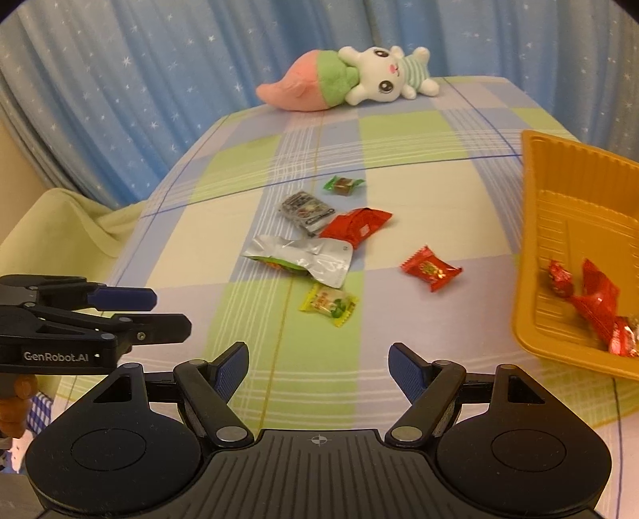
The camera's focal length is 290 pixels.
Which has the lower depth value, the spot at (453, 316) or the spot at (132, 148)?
spot at (453, 316)

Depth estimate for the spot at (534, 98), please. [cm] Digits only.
61.6

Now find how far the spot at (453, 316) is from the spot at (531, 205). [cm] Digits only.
11.3

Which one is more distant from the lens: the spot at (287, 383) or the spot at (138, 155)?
spot at (138, 155)

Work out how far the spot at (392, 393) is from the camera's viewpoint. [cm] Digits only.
20.4

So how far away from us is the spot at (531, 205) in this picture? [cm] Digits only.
19.0

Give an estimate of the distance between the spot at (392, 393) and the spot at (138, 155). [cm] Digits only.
120.1

